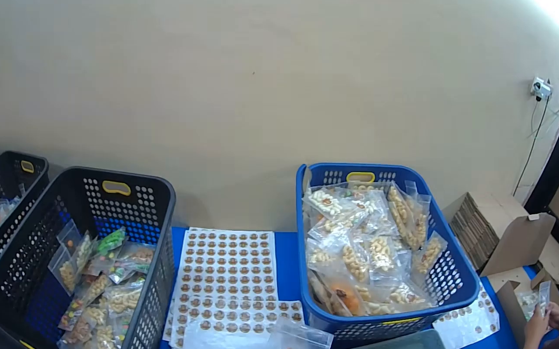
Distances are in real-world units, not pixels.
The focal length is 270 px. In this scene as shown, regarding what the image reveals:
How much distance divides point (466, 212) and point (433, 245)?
1.752 ft

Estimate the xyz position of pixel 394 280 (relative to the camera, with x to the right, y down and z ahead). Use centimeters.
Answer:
(30.9, 29.6, 63.9)

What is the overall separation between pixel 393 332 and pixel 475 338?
1.445ft

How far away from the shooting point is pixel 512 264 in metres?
0.82

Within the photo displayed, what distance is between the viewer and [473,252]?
0.92 meters

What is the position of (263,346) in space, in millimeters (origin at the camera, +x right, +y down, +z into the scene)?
(-51, 490, 642)

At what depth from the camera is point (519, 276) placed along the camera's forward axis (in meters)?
0.80

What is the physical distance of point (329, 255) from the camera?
64.0cm

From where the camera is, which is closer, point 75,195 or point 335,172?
point 335,172

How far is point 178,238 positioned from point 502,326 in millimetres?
1309

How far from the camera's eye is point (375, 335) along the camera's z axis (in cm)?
55.2

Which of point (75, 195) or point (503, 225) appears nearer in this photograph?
point (503, 225)

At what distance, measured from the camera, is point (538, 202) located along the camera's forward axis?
3.574ft

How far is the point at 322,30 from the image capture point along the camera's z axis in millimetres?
690

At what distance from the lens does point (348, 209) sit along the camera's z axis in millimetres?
742

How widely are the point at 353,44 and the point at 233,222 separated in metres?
0.75

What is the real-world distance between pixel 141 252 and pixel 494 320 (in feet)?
4.20

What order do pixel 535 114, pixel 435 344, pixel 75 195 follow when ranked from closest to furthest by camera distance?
pixel 435 344
pixel 535 114
pixel 75 195

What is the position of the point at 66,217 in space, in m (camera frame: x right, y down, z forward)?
(-0.683, 0.151, 0.642)

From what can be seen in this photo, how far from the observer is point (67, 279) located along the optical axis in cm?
56.4

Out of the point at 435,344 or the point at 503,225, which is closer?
the point at 435,344

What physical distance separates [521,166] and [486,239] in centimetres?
48.2

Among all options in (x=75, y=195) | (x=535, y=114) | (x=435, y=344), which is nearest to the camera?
(x=435, y=344)
